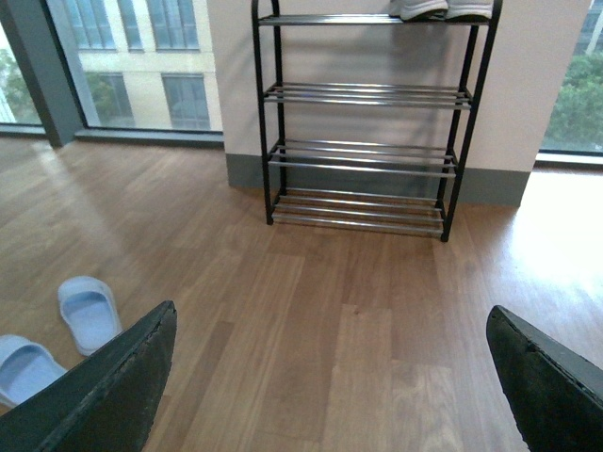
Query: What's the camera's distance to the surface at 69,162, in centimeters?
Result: 156.2 cm.
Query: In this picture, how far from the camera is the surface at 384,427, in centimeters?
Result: 59.5 cm.
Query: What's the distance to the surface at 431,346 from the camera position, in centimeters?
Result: 72.4 cm.
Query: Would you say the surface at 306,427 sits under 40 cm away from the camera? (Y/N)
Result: N.
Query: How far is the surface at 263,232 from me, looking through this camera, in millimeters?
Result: 1080 mm.
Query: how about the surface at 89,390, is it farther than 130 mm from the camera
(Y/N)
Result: N.
